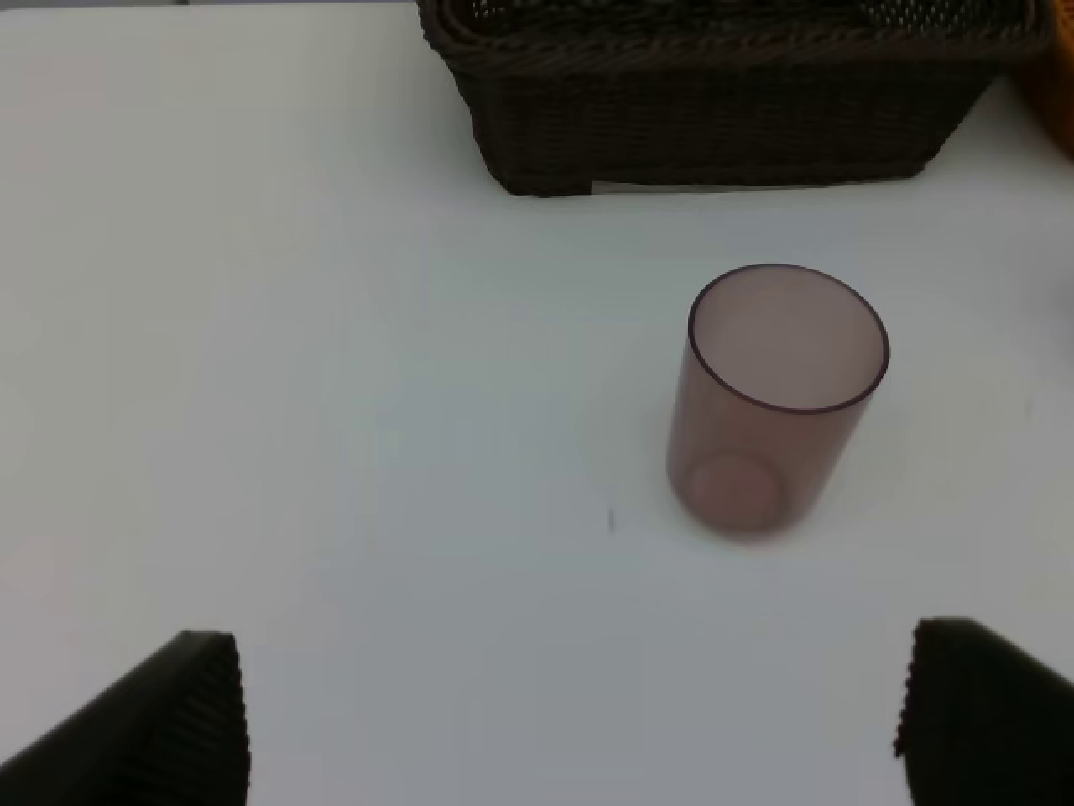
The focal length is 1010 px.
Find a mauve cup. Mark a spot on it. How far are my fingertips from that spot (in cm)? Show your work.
Where the fingertips would meet: at (573, 658), depth ≈ 12.4 cm
Mauve cup: at (789, 351), depth ≈ 38.9 cm
Ahead = object depth − fingertip depth = 38.9 − 12.4 = 26.5 cm
Right of the fingertips ≈ 9.0 cm
Down from the fingertips ≈ -5.2 cm
Straight-line distance = √(ahead² + right² + down²) = √(26.5² + 9.0² + (-5.2)²) = 28.5 cm
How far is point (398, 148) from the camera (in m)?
0.55
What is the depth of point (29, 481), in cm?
41.2
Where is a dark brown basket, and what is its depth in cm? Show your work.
Location: (583, 91)
Edge pixels: (464, 98), (975, 98)
Size in the image = 975 − 464 = 511 px
Actual size ≈ 24.6 cm
Distance from the camera = focal length × actual size / size in the image = 1010 × 24.6 / 511 = 48.6 cm
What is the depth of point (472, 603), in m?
0.39
